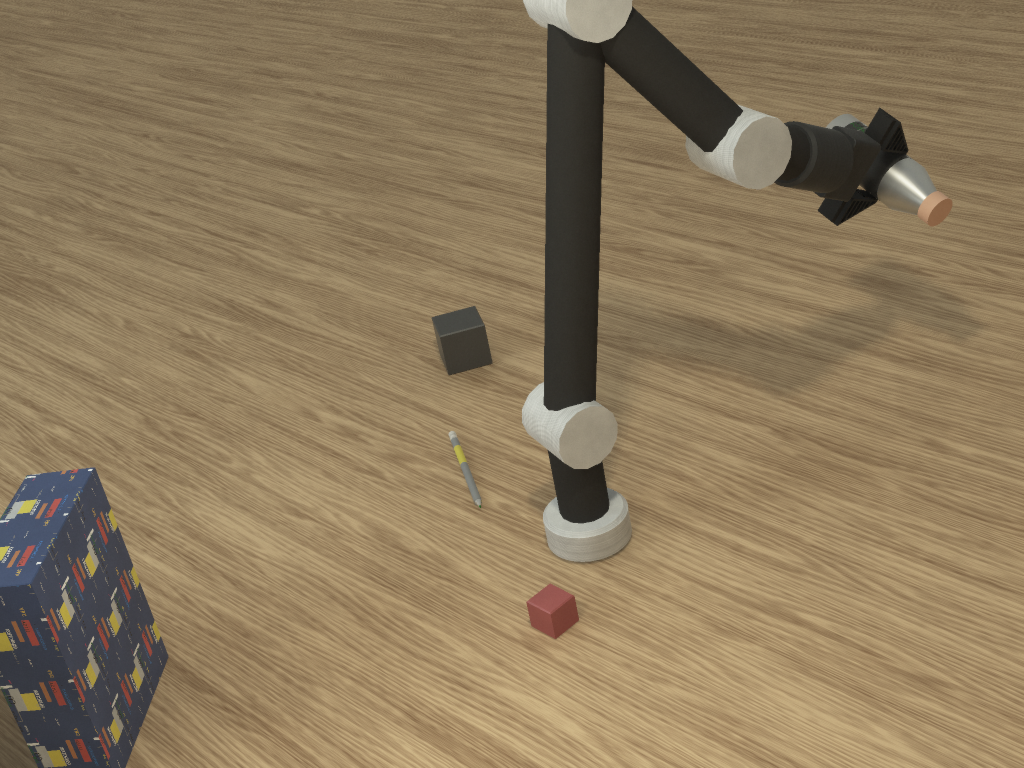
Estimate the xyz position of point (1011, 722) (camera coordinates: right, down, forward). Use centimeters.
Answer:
(36.8, 24.9, 104.1)

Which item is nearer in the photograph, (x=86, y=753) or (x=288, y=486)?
(x=86, y=753)

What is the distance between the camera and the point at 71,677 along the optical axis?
109.0cm

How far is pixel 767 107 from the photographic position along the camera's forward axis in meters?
2.18

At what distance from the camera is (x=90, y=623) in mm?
1131

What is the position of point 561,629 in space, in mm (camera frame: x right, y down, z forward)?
(42, 210, 1208)

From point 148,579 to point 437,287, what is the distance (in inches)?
23.97

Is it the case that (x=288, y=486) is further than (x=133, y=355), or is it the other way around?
(x=133, y=355)

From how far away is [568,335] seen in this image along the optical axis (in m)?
1.20

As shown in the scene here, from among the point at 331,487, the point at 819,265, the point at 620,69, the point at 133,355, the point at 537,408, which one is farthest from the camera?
the point at 133,355

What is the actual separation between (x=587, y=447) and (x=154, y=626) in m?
0.42

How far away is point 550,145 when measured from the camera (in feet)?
3.73

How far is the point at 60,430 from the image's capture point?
1682mm

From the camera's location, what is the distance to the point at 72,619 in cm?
110.1

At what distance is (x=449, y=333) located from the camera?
1607 mm

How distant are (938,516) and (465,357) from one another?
0.59 metres

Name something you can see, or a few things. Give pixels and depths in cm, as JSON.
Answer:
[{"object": "block", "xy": [552, 611], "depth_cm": 119.4}]

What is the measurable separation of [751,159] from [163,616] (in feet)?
2.25
